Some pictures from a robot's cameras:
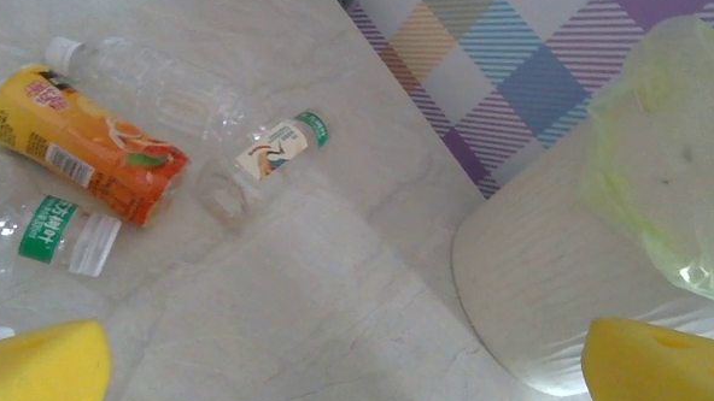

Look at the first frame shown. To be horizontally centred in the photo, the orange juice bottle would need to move right.
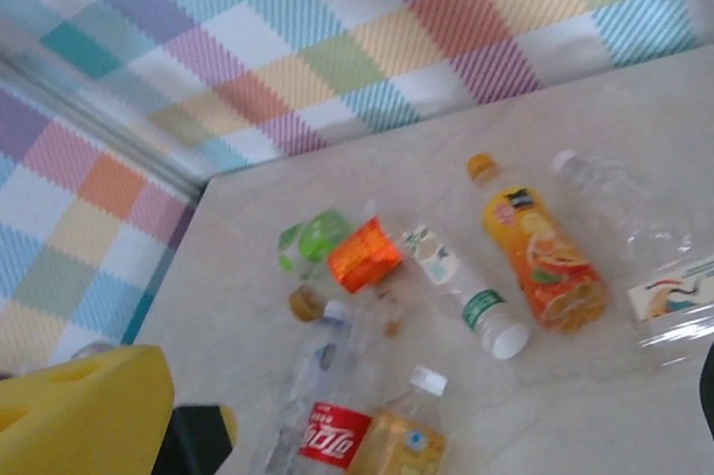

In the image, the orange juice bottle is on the right.
